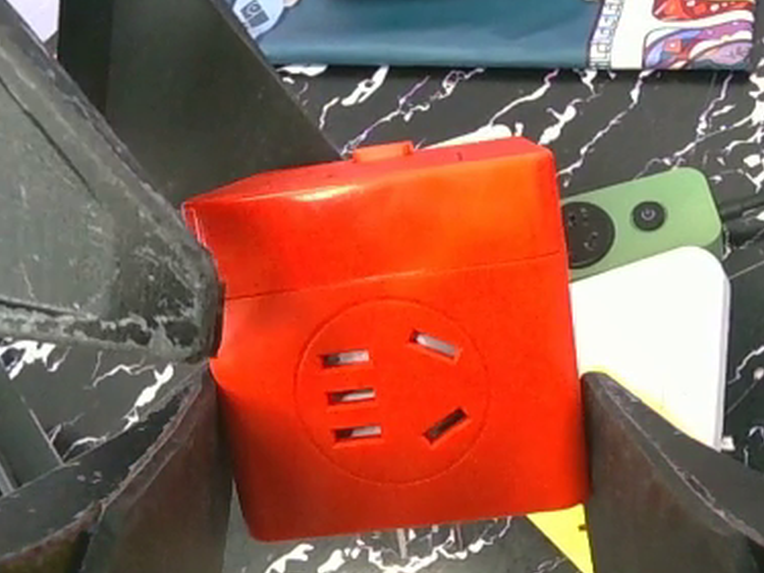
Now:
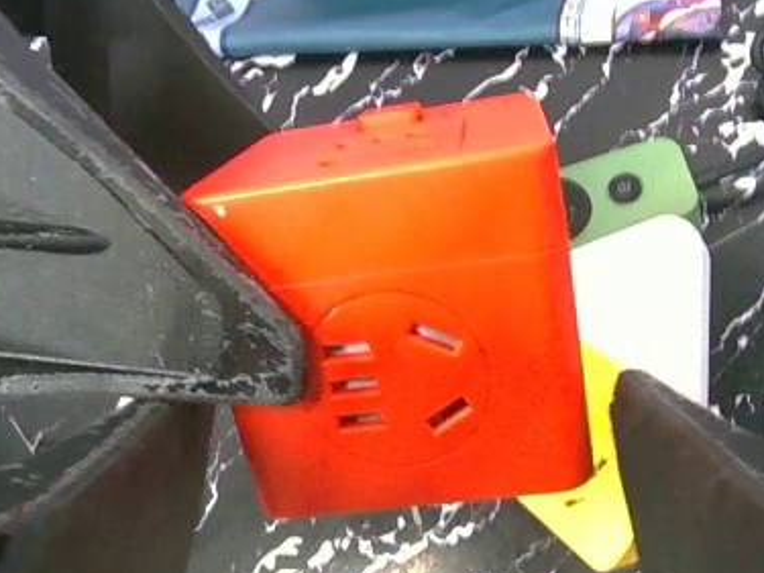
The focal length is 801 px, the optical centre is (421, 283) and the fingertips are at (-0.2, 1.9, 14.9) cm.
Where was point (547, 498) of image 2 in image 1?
[552, 517]
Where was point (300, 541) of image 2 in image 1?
[311, 548]
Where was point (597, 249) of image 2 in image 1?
[619, 276]
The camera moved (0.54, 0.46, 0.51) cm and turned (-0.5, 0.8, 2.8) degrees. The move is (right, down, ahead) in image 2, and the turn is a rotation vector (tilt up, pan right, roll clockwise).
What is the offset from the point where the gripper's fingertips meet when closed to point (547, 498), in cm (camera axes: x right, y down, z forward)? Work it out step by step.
In image 1: (552, 517)
Lens distortion: too large to triangulate
Depth by eye: about 27.7 cm
Right of the camera = (x - centre x) * depth / focal length = (547 - 421) * 27.7 / 801 = 4.4 cm
Down from the camera = (y - centre y) * depth / focal length = (498 - 283) * 27.7 / 801 = 7.4 cm
Offset = (right, down, depth) - fingertips = (4.4, 7.4, 27.7) - (-0.2, 1.9, 14.9) = (4.6, 5.5, 12.8) cm
Between the fingers? no
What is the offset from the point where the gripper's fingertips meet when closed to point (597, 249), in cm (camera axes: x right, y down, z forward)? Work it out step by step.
In image 1: (619, 276)
Lens distortion: small
With the camera's turn undone = (619, 276) rotated by (0.5, -0.8, -2.8) degrees = (606, 260)
Disparity in y = 260 - 249 = 11 px
Pixels from centre = 260 - 283 = -23 px
Depth = (focal length * move down - pixels from centre * move ahead) / disparity = (801 * 0.46 - (-23) * 0.51) / 11 = (368.46 - (-11.73)) / 11 = 380.19 / 11 = 34.6 cm
Right of the camera = (x - centre x) * depth / focal length = (597 - 421) * 34.6 / 801 = 7.6 cm
Down from the camera = (y - centre y) * depth / focal length = (249 - 283) * 34.6 / 801 = -1.5 cm
Offset = (right, down, depth) - fingertips = (7.6, -1.5, 34.6) - (-0.2, 1.9, 14.9) = (7.8, -3.4, 19.7) cm
Between the fingers? no
